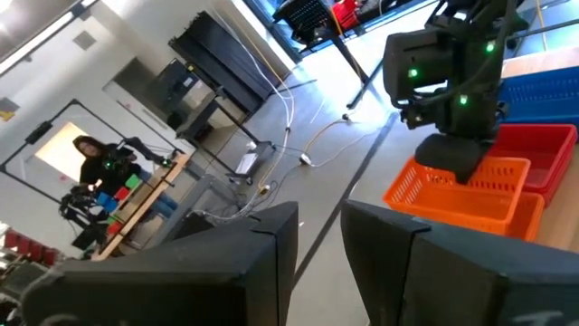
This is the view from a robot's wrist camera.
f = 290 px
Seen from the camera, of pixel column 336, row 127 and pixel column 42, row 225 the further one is pixel column 42, row 225.
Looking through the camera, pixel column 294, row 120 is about 3.64m away.
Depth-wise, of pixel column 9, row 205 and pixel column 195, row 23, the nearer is pixel column 9, row 205.
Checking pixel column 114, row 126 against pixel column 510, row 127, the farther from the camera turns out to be pixel column 114, row 126.
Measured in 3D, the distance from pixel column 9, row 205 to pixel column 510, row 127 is 4.65m.
